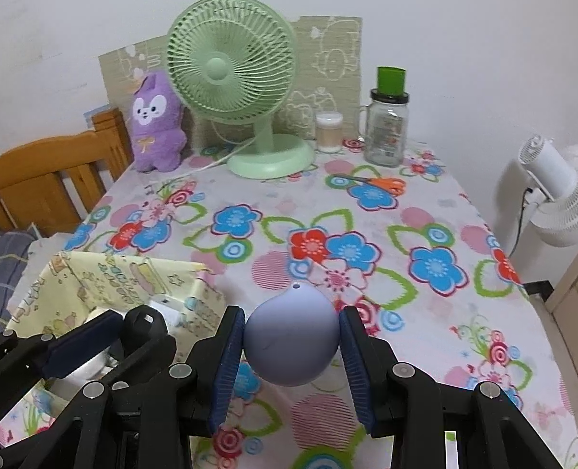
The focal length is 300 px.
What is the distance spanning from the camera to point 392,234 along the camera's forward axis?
1.265 ft

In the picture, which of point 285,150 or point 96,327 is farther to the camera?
point 285,150

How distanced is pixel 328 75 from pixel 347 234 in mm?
375

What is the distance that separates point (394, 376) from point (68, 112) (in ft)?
2.898

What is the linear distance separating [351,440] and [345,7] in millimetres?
680

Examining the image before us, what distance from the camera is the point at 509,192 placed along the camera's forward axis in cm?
70.4

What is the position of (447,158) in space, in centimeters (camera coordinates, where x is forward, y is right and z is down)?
(66.0, 40.4, -19.6)

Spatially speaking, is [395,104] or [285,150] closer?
[395,104]

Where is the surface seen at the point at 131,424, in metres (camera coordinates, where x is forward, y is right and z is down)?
(0.061, -0.044, 0.053)

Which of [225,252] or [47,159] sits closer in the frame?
[225,252]

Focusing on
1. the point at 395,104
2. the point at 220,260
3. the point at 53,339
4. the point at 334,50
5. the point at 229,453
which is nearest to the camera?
the point at 53,339

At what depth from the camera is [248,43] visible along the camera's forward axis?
0.334 meters

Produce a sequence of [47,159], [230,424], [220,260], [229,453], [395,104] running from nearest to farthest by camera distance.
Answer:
[229,453] < [230,424] < [220,260] < [395,104] < [47,159]

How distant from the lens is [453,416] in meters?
0.061

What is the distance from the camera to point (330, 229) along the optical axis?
40.2 centimetres

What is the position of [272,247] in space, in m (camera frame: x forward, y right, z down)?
(0.382, -0.021, 0.017)

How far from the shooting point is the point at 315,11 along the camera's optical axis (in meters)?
0.465

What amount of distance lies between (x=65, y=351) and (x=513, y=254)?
125.2cm

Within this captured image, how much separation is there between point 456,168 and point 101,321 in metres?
0.799

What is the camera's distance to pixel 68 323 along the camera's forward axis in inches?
10.08

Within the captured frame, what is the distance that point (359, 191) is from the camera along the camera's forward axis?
47.2 centimetres

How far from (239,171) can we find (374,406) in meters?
0.511

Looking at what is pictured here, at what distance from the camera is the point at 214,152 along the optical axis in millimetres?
626
